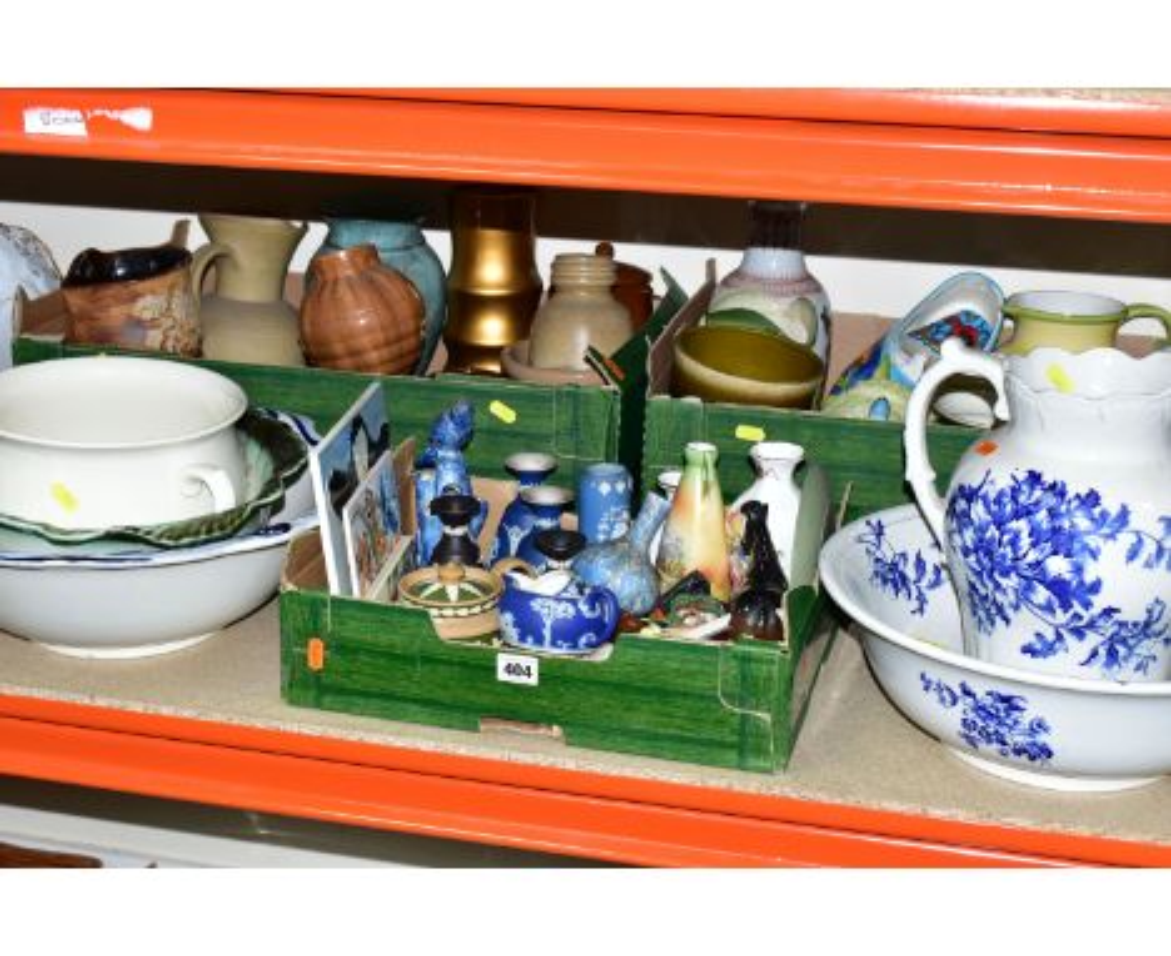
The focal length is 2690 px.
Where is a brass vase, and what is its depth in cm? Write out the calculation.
Location: (489, 276)
Edges: (479, 371), (499, 188)
Apparent span = √((499 − 479)² + (371 − 188)²) = 184 px
True span ≈ 19.5 cm
Distance from the camera = focal length × true span / apparent span = 2690 × 19.5 / 184 = 285.1 cm
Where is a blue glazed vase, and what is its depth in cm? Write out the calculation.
Location: (404, 261)
Edges: (349, 218), (446, 319)
Apparent span = √((446 − 349)² + (319 − 218)²) = 140 px
True span ≈ 14.6 cm
Distance from the camera = focal length × true span / apparent span = 2690 × 14.6 / 140 = 280.5 cm
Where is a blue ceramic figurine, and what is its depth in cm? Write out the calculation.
Location: (444, 476)
Edges: (426, 564), (461, 399)
Apparent span = √((461 − 426)² + (564 − 399)²) = 169 px
True span ≈ 16.5 cm
Distance from the camera = focal length × true span / apparent span = 2690 × 16.5 / 169 = 262.6 cm
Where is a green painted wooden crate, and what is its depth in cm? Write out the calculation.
Location: (561, 691)
Edges: (281, 646), (801, 706)
Apparent span = √((801 − 281)² + (706 − 646)²) = 523 px
True span ≈ 47.7 cm
Distance from the camera = focal length × true span / apparent span = 2690 × 47.7 / 523 = 245.3 cm
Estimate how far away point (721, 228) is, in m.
3.072
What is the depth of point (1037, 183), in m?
2.295
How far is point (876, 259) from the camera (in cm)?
302.4
